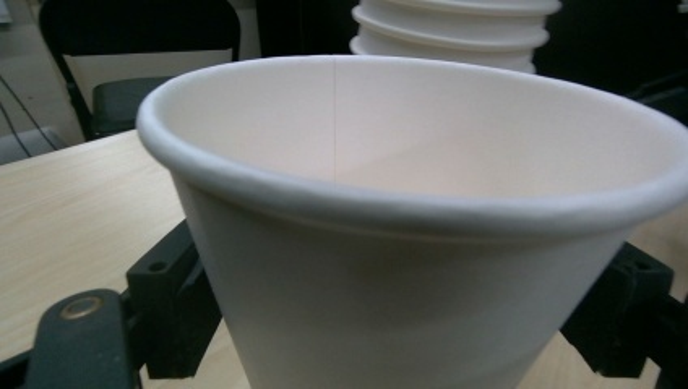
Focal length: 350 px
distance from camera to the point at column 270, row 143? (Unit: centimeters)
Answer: I'd estimate 9 centimeters.
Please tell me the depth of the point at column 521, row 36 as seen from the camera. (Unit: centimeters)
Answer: 14 centimeters, roughly.
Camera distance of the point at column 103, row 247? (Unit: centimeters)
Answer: Somewhere near 29 centimeters.
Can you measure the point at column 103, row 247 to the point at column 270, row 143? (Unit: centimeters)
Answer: About 28 centimeters.
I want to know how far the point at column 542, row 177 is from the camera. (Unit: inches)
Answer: The point at column 542, row 177 sits about 3 inches away.
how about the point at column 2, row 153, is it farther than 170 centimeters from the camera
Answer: No.
